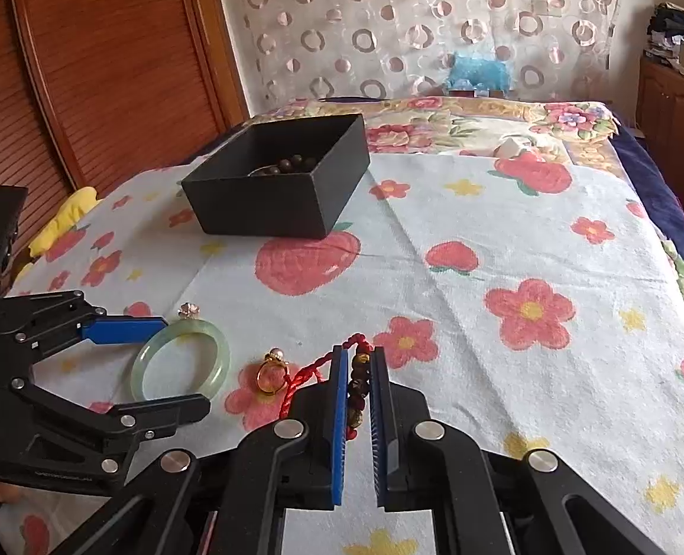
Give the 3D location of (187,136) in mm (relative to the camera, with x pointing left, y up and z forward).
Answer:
(585, 524, 1204)

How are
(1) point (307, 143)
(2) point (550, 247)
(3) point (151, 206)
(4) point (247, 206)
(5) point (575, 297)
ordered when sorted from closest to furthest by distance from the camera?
(5) point (575, 297) < (2) point (550, 247) < (4) point (247, 206) < (1) point (307, 143) < (3) point (151, 206)

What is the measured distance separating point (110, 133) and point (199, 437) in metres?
1.093

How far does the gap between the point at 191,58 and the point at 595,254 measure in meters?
1.453

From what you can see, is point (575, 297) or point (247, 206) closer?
point (575, 297)

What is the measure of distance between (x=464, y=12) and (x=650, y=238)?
1960mm

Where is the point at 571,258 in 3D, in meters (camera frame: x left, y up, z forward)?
(-0.156, 0.012, 0.212)

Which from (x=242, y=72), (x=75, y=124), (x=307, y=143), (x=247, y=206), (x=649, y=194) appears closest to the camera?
(x=247, y=206)

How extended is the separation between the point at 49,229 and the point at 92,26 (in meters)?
0.671

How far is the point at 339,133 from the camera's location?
0.335 meters

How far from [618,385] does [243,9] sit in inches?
99.94

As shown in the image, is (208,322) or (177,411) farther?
(208,322)

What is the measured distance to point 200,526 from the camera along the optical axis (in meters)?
0.063

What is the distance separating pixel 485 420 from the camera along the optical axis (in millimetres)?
151

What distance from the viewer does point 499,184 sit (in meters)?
0.293

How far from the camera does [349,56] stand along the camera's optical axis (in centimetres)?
187.8

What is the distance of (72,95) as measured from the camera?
72.0 cm

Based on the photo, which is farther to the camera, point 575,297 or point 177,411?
point 575,297

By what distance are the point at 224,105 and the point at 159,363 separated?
4.752ft

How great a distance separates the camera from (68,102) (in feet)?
2.348

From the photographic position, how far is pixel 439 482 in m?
0.066

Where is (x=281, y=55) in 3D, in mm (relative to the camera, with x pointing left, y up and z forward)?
(401, 1399, 1978)

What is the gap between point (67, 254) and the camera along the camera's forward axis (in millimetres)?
372
